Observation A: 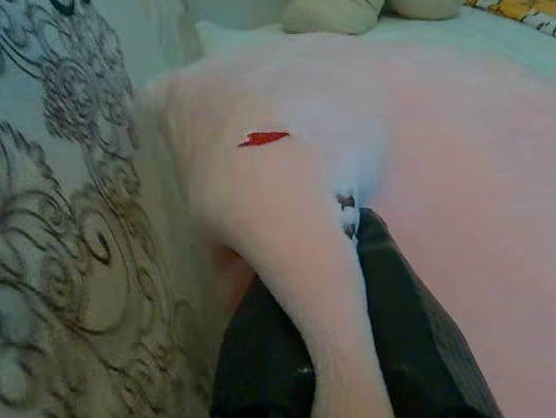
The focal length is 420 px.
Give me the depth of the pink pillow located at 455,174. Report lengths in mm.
About 133 millimeters
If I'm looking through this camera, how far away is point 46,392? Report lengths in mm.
About 109 millimeters
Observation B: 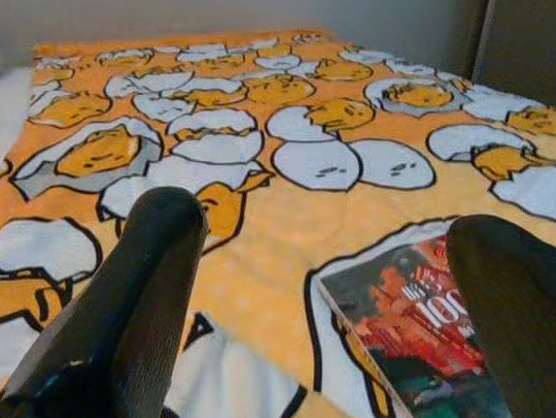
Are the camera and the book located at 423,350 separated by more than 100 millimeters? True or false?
True
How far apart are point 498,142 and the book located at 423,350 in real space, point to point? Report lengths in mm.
About 375 millimeters
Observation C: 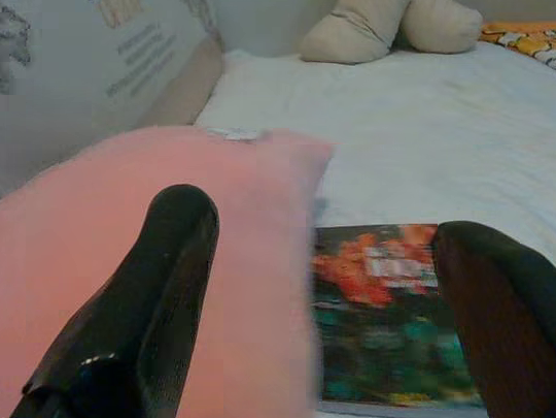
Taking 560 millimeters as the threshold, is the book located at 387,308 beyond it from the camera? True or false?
False
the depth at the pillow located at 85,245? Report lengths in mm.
About 225 millimeters
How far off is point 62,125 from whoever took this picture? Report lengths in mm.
About 449 millimeters
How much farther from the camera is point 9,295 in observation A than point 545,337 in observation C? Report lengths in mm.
45 millimeters
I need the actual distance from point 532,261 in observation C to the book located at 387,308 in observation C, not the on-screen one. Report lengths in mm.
About 282 millimeters
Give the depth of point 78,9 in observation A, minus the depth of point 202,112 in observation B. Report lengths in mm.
-438 millimeters
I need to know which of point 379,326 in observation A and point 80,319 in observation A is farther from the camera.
Point 80,319 in observation A
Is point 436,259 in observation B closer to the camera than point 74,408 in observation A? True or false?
False
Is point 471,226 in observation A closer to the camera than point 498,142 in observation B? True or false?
True
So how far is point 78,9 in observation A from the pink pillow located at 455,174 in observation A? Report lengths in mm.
About 223 millimeters
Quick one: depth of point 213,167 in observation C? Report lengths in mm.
About 304 millimeters
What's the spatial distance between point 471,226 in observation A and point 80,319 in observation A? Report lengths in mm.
About 123 millimeters
